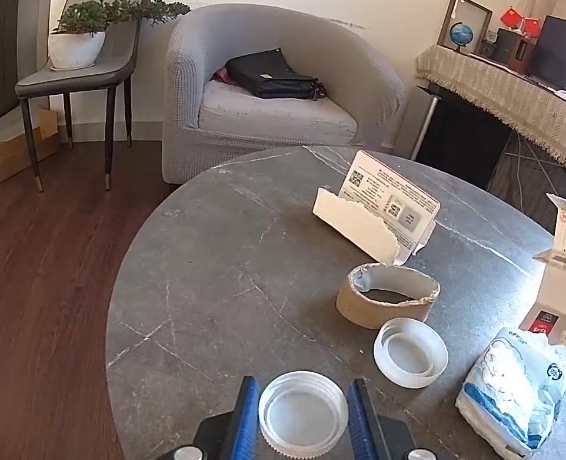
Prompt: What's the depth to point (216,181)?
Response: approx. 295 millimetres

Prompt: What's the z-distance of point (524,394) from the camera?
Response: approx. 145 millimetres

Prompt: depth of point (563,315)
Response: approx. 153 millimetres

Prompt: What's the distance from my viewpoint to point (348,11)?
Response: approx. 1381 millimetres

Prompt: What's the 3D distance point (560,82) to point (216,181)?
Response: approx. 1672 millimetres

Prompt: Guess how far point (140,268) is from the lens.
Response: approx. 198 millimetres

